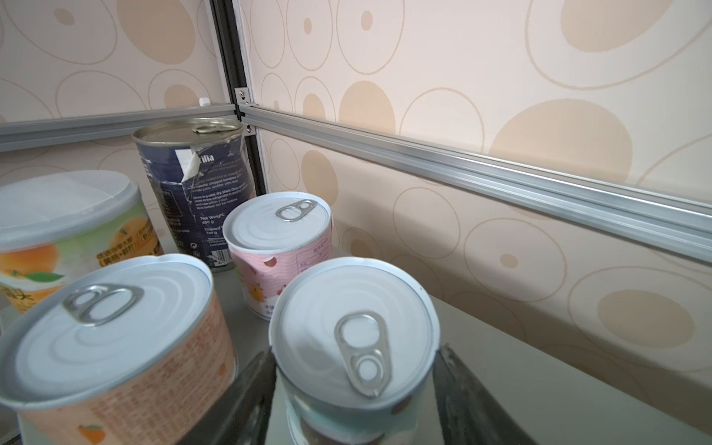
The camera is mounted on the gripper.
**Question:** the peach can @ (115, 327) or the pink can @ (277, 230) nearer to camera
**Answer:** Pretty sure it's the peach can.

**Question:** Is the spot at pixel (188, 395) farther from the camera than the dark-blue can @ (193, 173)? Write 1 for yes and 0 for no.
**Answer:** 0

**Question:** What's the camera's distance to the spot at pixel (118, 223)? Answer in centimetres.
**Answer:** The camera is 14.3 cm from the spot at pixel (118, 223).

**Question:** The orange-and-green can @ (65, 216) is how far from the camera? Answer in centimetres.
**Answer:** The depth is 12.6 cm.

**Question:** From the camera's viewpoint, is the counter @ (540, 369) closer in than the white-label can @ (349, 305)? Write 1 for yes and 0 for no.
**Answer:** 0

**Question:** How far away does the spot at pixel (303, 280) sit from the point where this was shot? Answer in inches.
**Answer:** 4.8 in or so.

